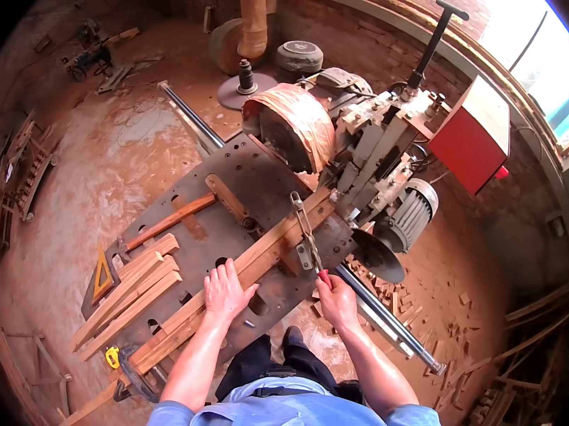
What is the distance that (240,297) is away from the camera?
0.469 meters

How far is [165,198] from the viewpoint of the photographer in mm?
607

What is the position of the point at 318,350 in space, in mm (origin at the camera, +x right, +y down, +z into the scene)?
(198, 826, 1119)

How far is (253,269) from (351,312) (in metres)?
0.250

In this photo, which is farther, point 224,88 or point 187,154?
point 187,154

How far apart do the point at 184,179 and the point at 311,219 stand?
411 mm

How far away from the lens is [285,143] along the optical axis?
541 mm

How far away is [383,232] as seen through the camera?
25.24 inches

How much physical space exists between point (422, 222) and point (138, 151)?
2.073m

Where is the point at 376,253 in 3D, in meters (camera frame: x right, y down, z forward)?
(0.278, 0.123, 0.614)

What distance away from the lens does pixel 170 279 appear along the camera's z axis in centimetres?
50.1

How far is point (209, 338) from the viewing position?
1.240ft

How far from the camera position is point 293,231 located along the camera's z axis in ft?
1.770

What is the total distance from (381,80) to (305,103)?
144.6 centimetres

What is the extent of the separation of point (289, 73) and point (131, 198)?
1456mm

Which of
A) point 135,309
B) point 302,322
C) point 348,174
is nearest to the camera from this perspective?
point 135,309

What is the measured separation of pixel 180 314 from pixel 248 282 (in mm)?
199

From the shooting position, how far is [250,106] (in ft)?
1.720

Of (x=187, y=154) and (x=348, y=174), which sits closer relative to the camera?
(x=348, y=174)

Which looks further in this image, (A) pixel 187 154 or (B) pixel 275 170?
(A) pixel 187 154

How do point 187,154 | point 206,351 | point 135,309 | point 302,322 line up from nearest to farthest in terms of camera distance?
point 206,351 → point 135,309 → point 302,322 → point 187,154

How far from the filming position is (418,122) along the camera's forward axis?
0.382 m

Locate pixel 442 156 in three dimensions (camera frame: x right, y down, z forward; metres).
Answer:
(0.297, -0.109, 0.324)
